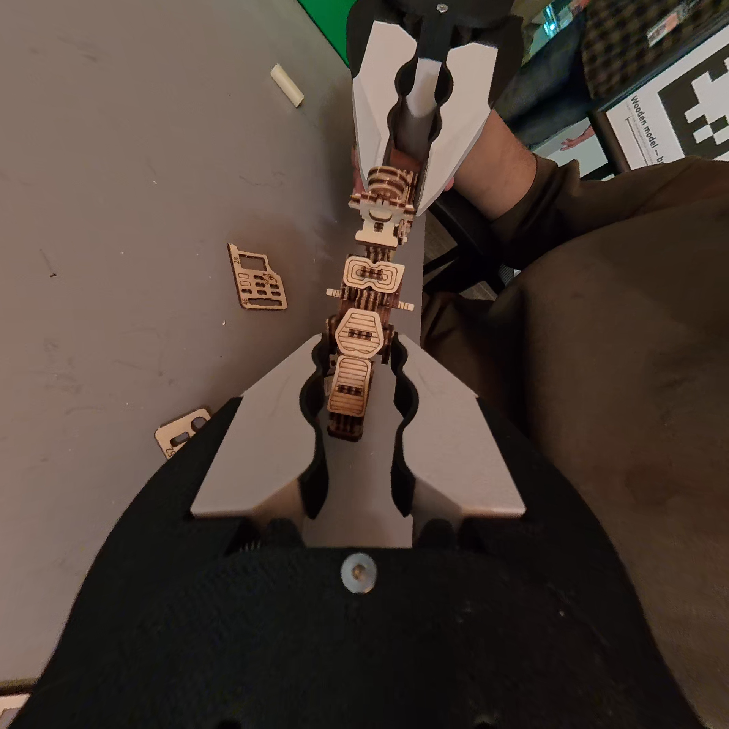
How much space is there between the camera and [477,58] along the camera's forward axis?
155 mm

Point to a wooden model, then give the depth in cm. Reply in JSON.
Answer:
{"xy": [373, 274], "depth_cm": 12.6}

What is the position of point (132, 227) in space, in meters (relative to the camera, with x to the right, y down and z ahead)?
(-0.105, -0.062, 0.139)

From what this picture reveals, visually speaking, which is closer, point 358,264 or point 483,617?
point 483,617

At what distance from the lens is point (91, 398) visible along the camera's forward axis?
0.12 m

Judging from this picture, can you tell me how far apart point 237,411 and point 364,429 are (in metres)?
0.13

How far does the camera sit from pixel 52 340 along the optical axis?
0.11 meters

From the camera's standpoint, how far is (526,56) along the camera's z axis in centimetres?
309.2

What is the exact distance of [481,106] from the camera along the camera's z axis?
0.15 metres

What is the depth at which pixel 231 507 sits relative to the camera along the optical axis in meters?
0.06

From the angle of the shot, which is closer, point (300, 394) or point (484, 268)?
point (300, 394)

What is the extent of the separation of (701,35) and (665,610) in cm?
82.5

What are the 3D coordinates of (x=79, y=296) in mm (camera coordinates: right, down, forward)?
(-112, -27, 121)

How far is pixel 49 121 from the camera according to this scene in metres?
0.13

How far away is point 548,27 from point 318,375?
5.37 m

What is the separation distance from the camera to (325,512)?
174 mm

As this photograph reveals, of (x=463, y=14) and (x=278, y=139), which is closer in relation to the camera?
(x=463, y=14)

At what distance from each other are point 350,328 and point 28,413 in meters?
0.11

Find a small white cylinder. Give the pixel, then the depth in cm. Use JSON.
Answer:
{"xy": [286, 84], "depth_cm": 22.6}
